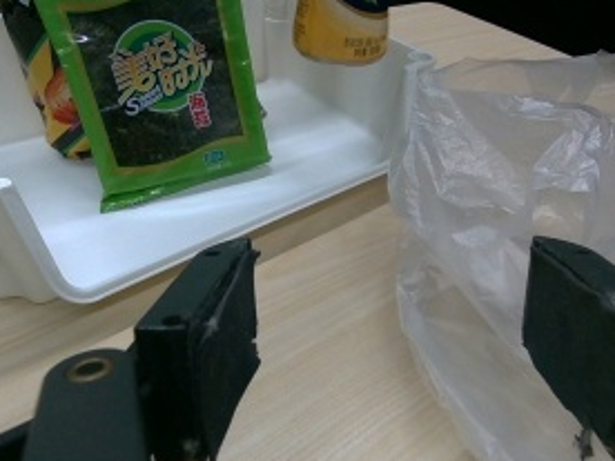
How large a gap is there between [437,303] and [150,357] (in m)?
0.19

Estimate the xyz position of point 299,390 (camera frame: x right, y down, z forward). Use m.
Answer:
(-0.003, 0.073, 0.219)

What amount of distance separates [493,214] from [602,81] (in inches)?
7.12

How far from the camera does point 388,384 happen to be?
0.22 metres

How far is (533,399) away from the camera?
0.20m

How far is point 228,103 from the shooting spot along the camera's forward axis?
314 millimetres

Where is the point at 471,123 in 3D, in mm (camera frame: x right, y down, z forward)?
(73, -48, 210)

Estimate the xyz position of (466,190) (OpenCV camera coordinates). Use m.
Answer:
(0.065, -0.016, 0.191)

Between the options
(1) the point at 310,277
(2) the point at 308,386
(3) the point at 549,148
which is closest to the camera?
(3) the point at 549,148

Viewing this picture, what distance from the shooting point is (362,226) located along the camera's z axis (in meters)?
0.31

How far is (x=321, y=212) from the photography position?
12.28 inches

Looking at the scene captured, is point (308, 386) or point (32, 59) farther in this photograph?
point (32, 59)

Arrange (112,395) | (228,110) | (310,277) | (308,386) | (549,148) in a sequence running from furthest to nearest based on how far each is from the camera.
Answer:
(228,110) > (310,277) > (308,386) > (549,148) > (112,395)

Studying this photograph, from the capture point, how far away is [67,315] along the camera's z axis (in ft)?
0.81

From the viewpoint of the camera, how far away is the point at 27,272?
0.23m

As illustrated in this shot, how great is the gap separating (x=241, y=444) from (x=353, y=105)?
28.1cm

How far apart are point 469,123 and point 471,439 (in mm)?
133

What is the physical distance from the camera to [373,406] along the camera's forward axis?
21.4cm

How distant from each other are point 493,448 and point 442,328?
0.07 m

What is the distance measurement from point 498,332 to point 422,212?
2.29 inches

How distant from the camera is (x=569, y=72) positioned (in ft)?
0.90

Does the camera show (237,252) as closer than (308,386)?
Yes

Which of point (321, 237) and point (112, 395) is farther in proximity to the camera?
point (321, 237)
